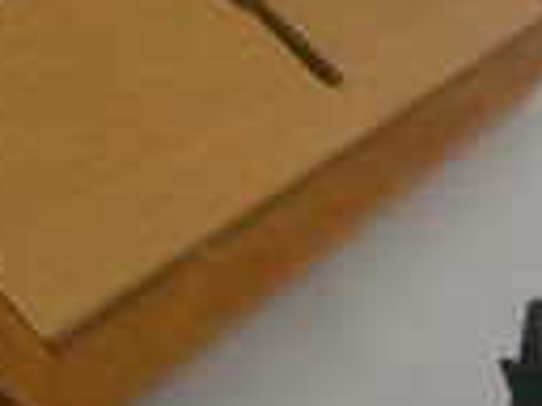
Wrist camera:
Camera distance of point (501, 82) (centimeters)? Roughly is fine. around 19 cm
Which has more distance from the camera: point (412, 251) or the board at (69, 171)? point (412, 251)
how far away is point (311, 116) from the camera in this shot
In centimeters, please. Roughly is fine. around 16 cm
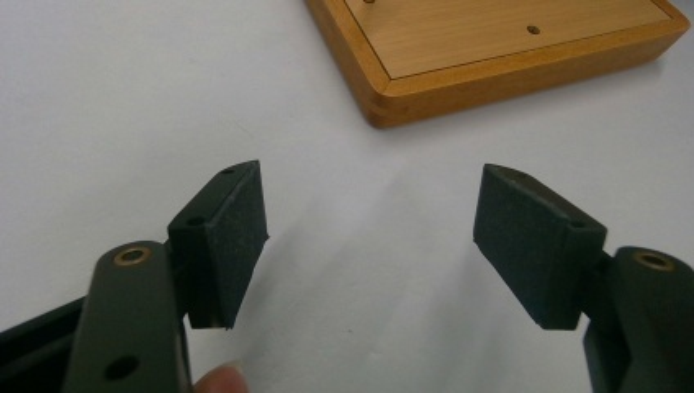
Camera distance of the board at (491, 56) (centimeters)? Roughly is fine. around 15 cm
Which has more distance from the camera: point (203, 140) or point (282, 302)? point (203, 140)
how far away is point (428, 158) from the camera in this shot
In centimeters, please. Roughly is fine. around 15 cm
